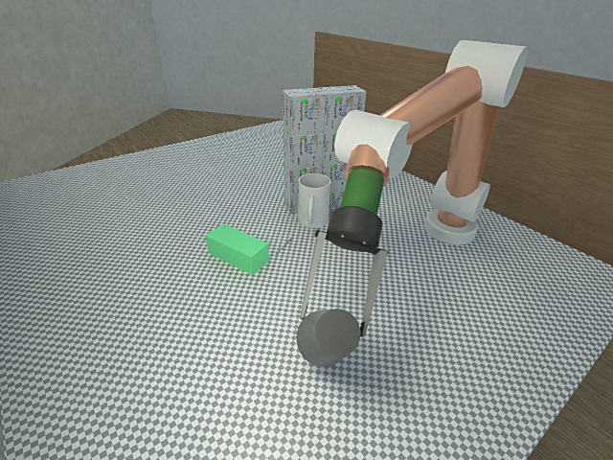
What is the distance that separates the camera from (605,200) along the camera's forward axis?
0.88 meters

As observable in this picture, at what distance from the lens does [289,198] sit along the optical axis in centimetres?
90.8

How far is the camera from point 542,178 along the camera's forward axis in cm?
97.3

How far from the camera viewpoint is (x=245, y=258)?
0.72 m

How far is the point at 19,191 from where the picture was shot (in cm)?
100.0

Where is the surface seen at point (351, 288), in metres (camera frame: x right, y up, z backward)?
(0.091, -0.118, -0.711)

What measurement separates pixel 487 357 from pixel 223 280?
497mm

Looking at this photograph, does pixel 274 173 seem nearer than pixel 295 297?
No

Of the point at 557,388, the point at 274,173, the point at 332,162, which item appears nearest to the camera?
the point at 557,388

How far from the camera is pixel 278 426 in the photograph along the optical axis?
0.49 m

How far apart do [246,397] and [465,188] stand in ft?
1.94

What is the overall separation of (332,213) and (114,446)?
0.43m

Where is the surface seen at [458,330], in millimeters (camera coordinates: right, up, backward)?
(269, -178, -633)

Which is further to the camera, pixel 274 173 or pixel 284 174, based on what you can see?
pixel 274 173

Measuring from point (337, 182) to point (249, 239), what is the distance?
0.30m

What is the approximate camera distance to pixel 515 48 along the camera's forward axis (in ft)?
1.80

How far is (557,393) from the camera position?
53.8 centimetres
